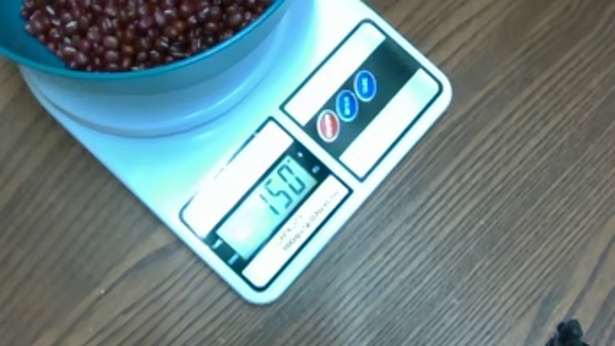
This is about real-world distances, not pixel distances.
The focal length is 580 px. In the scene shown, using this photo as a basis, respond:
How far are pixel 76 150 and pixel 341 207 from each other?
0.143 metres

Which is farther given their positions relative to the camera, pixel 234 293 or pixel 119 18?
pixel 234 293

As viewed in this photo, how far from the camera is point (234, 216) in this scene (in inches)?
10.83

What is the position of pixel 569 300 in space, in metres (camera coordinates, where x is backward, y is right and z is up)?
(-0.292, 0.129, -0.063)

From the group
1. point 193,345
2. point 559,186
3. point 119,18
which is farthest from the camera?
point 559,186

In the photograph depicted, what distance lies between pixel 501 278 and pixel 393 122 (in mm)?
94

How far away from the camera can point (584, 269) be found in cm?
29.5

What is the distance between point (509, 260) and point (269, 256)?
0.398 feet

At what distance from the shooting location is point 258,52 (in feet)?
0.904

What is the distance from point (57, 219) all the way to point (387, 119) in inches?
6.98

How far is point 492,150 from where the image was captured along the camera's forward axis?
0.307 meters

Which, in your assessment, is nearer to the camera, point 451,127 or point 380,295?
point 380,295

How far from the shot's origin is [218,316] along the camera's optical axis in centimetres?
28.2

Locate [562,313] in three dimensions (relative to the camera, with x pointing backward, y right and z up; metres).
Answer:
(-0.290, 0.125, -0.069)

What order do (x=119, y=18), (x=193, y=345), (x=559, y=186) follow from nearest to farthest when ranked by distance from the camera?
(x=119, y=18) → (x=193, y=345) → (x=559, y=186)

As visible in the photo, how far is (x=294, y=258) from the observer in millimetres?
275

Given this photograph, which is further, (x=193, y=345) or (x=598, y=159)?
(x=598, y=159)

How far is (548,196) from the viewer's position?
0.303m

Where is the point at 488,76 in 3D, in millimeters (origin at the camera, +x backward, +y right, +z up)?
(-317, 98, 52)

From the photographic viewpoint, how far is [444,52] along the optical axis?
31.9cm

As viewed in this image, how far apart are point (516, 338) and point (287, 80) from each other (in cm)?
16.9

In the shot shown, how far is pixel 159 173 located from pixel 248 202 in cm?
4.5

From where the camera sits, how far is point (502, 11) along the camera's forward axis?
0.326m
